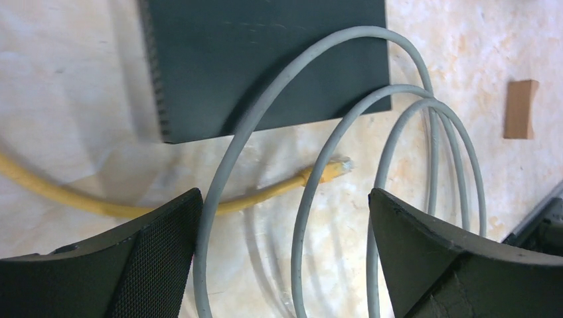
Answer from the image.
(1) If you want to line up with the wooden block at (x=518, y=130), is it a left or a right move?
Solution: right
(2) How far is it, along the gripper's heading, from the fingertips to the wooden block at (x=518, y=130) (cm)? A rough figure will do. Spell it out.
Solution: eighteen centimetres
